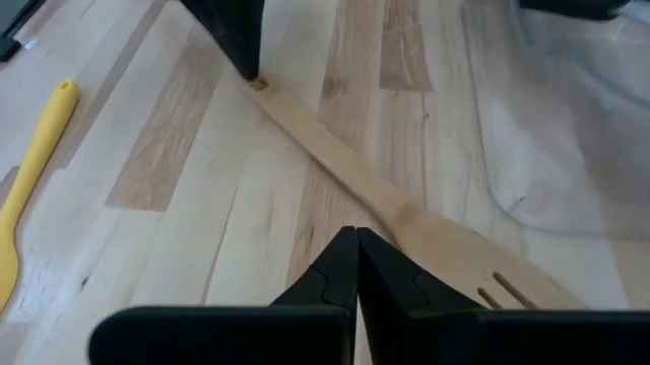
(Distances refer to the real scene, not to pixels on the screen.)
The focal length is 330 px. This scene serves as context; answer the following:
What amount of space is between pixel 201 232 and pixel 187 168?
2.05 inches

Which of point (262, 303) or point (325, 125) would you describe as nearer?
point (262, 303)

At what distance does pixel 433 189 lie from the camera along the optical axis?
0.206 metres

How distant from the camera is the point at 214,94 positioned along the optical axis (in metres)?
0.265

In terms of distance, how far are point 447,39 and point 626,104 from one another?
133 mm

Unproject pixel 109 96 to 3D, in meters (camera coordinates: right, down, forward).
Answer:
(-0.181, -0.073, 0.275)

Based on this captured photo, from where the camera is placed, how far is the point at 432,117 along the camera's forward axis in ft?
0.768

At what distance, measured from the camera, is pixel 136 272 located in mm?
195

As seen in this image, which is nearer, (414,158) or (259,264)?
(259,264)

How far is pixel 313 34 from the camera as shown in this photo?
0.957 feet

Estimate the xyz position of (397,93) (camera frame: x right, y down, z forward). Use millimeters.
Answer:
(54, -68, 248)

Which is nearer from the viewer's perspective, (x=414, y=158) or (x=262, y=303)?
(x=262, y=303)

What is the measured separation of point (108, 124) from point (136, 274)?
5.25 inches

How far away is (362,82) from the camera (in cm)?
25.7

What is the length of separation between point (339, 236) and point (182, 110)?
214mm

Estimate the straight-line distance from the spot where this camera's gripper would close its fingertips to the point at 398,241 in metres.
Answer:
0.087

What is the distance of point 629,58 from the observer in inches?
9.62

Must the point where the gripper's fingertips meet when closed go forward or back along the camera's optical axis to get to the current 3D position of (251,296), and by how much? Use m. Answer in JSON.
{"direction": "forward", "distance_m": 0.073}

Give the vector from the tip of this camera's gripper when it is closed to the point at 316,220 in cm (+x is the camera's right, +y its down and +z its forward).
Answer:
(-1.6, 0.4, 9.3)

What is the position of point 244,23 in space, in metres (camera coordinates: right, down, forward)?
(-0.059, -0.117, 0.240)

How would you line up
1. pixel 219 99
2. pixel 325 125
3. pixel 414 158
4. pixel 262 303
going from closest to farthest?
1. pixel 262 303
2. pixel 414 158
3. pixel 325 125
4. pixel 219 99

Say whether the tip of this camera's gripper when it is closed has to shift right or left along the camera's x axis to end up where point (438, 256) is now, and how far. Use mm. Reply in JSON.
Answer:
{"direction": "right", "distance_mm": 52}

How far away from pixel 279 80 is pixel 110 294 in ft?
0.618

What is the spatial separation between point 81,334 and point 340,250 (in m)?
0.180

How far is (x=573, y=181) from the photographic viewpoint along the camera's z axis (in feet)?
0.654

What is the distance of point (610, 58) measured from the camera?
24.7cm

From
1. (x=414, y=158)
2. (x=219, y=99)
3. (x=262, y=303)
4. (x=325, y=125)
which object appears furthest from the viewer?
(x=219, y=99)
